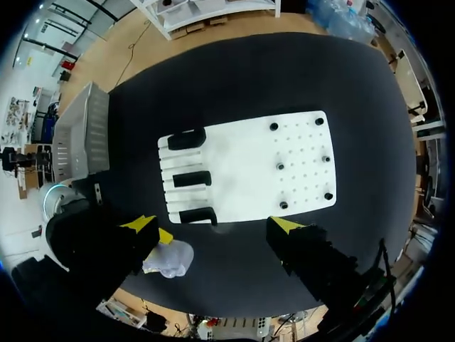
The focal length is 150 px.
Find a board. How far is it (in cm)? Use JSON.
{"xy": [242, 167], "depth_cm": 22.5}
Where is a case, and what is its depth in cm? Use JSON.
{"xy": [169, 258], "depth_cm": 9.3}
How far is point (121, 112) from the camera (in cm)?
28.6
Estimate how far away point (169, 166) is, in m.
0.251
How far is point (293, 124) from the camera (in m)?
0.206
